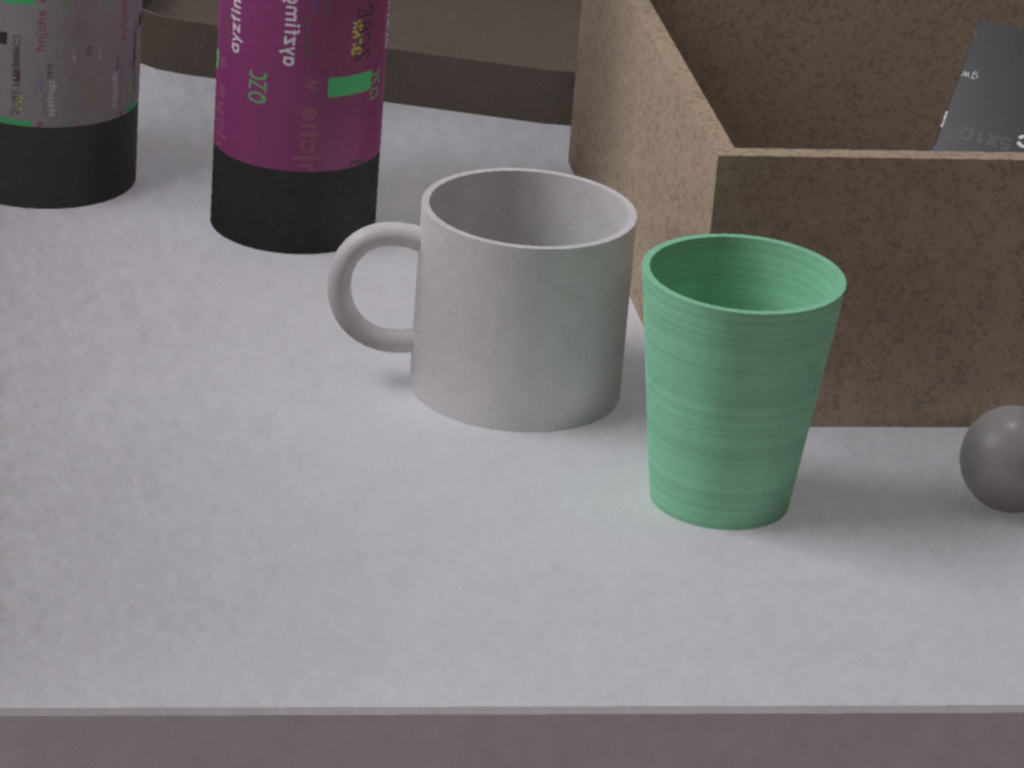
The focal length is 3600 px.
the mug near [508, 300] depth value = 1.4 m
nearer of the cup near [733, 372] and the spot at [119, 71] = The cup near [733, 372]
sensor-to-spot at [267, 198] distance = 1.6 m
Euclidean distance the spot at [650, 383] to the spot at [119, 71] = 0.4 m
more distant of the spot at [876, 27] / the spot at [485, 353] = The spot at [876, 27]
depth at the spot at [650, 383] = 1.4 m
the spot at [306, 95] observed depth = 1.6 m
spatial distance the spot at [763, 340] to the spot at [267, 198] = 0.3 m
